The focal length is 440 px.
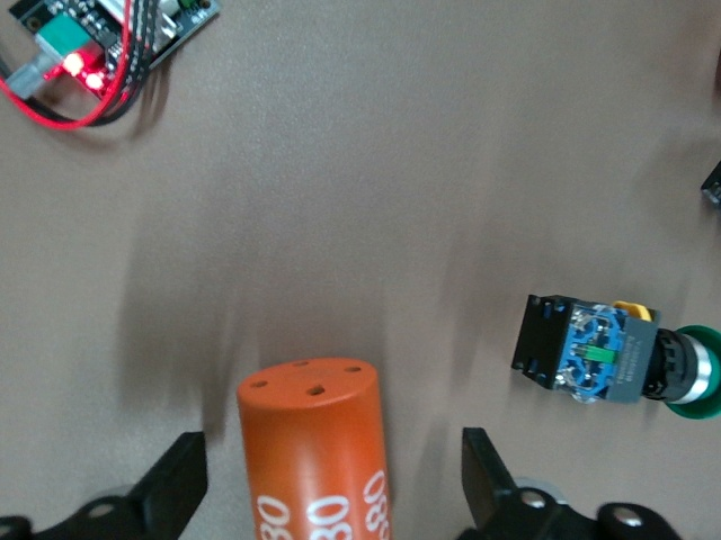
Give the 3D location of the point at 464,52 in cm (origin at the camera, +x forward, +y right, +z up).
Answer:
(16.6, 3.9, 8.5)

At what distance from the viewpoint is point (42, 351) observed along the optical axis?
142 mm

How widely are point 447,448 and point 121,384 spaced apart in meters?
0.126

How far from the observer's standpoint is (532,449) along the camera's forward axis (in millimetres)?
188

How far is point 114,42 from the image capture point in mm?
135

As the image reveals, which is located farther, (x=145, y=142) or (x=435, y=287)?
(x=435, y=287)

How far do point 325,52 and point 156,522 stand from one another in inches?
6.15

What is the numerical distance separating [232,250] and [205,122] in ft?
0.146

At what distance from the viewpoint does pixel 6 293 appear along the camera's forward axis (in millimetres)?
139

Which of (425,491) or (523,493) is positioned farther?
(425,491)

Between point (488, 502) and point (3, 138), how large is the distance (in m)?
0.181

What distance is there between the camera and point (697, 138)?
0.193 meters

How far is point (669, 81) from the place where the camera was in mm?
187

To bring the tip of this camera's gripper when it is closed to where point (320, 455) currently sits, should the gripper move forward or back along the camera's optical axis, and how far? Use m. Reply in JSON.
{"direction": "back", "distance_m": 0.040}

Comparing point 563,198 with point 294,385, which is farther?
point 563,198

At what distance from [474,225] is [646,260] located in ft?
0.279

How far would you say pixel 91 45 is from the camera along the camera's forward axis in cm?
13.1

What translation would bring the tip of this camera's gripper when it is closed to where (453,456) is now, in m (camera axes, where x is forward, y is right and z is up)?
(0.015, 0.047, -0.013)

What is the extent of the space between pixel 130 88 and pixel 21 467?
12.9cm

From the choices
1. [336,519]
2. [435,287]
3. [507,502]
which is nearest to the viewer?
[507,502]

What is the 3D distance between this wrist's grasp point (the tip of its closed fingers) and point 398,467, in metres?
0.030

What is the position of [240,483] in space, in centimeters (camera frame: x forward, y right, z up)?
(16.1, -4.6, -7.7)

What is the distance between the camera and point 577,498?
0.195 m

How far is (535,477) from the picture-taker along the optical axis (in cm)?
18.9

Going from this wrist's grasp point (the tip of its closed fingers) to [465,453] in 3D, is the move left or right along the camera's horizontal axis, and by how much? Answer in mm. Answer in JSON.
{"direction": "right", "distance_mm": 44}

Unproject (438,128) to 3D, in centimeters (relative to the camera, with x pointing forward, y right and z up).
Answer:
(16.6, 2.9, 5.6)

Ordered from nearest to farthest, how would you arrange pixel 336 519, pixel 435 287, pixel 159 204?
pixel 336 519, pixel 159 204, pixel 435 287
